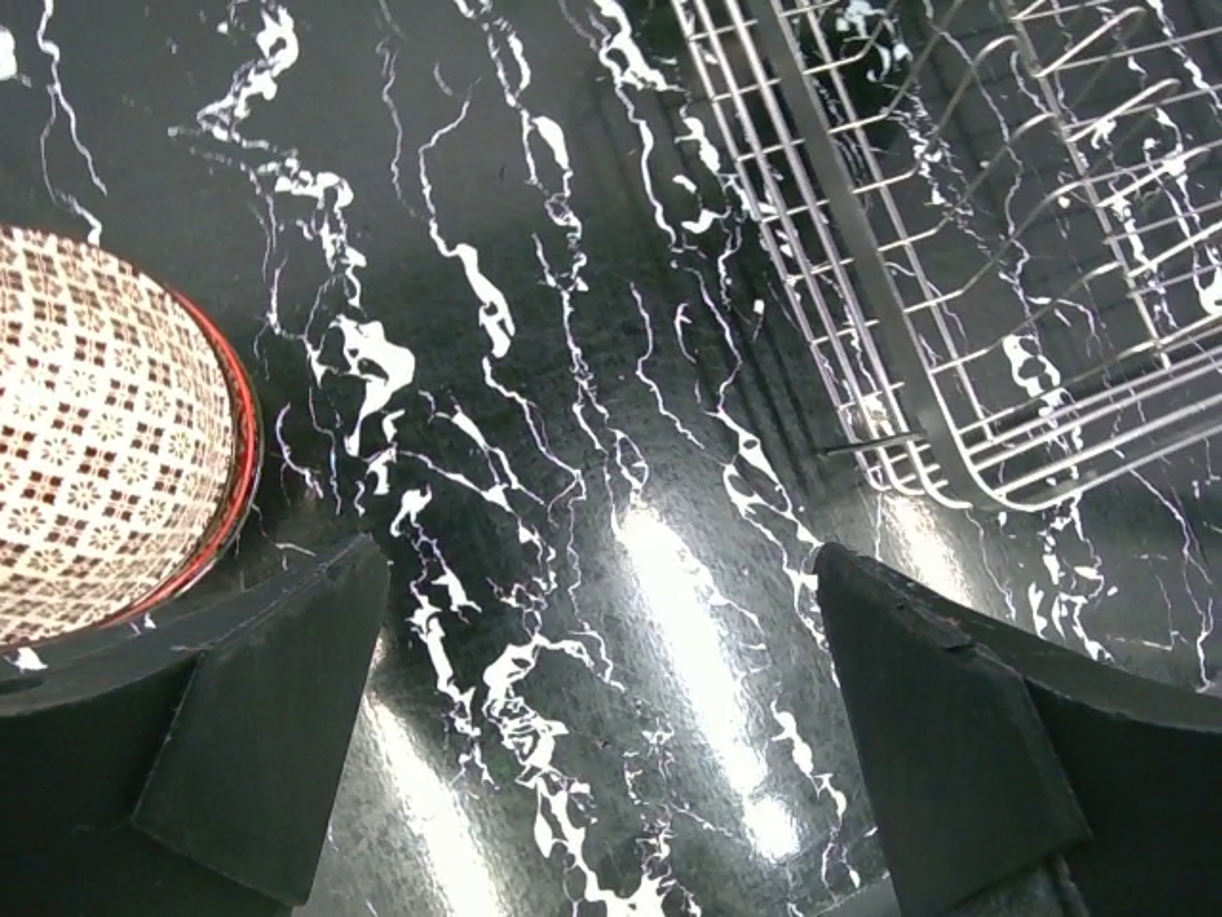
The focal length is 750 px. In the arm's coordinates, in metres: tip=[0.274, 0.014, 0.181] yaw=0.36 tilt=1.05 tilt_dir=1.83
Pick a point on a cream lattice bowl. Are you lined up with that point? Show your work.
Cream lattice bowl: pixel (128, 421)
Going straight down, the gripper lands at: (536, 581)
Offset right in the picture ≈ -0.114 m
Offset up in the picture ≈ 0.037 m
Picture right, in the arm's axes = (cos(yaw), sin(yaw)) = (cos(0.36), sin(0.36)) = (0.936, 0.352)
Picture up, in the arm's axes = (-sin(yaw), cos(yaw)) = (-0.352, 0.936)
Move = offset right × picture right + offset up × picture up = -0.114 × (0.936, 0.352) + 0.037 × (-0.352, 0.936) = (-0.120, -0.005) m
Goal = tip + move = (0.274, 0.014) + (-0.120, -0.005) = (0.154, 0.009) m
Length of the move = √((-0.120)² + (-0.005)²) = 0.120 m
Lined up (within 0.02 m)? 0.120 ≥ 0.02, so no
